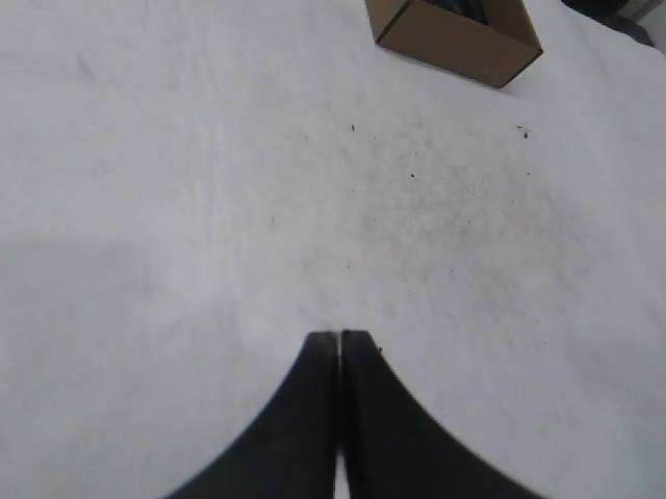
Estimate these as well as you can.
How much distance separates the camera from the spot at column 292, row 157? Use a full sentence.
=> The spot at column 292, row 157 has a depth from the camera of 307 mm.
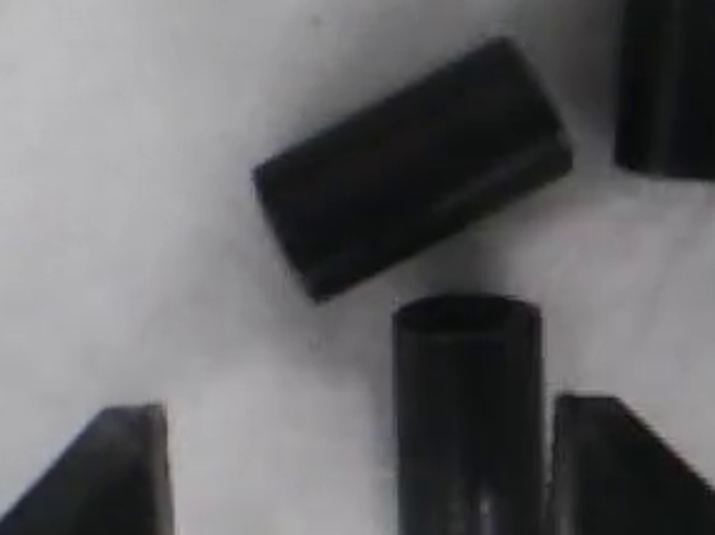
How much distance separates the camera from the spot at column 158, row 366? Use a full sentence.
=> The spot at column 158, row 366 has a depth from the camera of 162 mm.
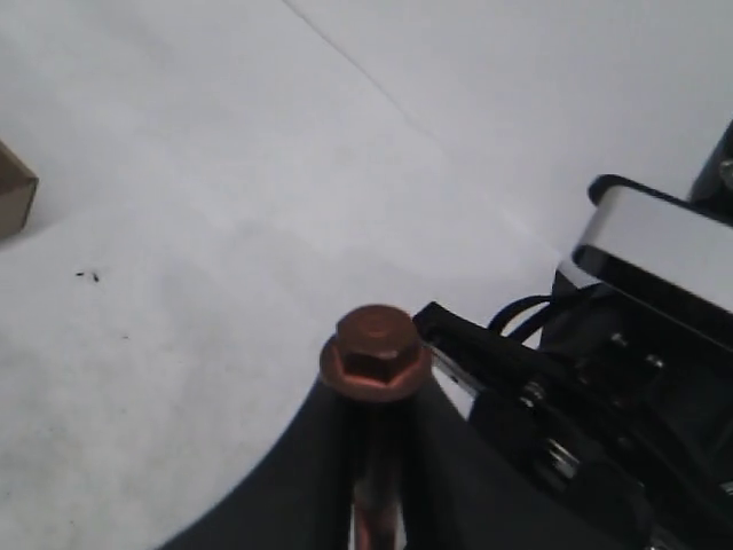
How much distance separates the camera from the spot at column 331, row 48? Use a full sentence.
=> The spot at column 331, row 48 has a depth from the camera of 700 mm.
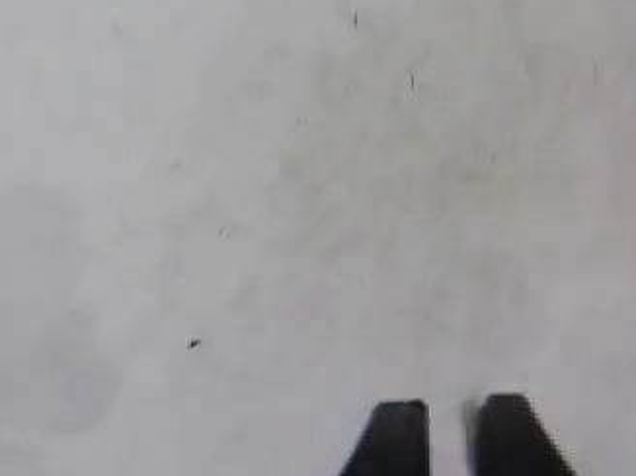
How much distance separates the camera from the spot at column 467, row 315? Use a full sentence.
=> The spot at column 467, row 315 has a depth from the camera of 309 mm.
